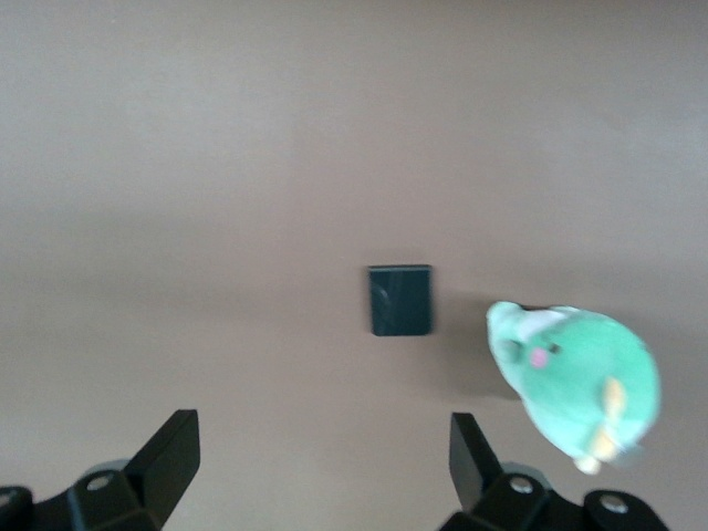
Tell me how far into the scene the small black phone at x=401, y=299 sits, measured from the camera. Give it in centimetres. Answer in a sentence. Measured from the camera, the small black phone at x=401, y=299 is 51.1 centimetres away.
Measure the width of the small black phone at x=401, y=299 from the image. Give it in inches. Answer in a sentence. The small black phone at x=401, y=299 measures 2.9 inches across.
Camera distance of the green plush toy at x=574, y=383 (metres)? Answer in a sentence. The camera is separated from the green plush toy at x=574, y=383 by 0.334 metres.
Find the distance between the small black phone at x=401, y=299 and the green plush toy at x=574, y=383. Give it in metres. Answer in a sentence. Measured point to point, the small black phone at x=401, y=299 and the green plush toy at x=574, y=383 are 0.219 metres apart.
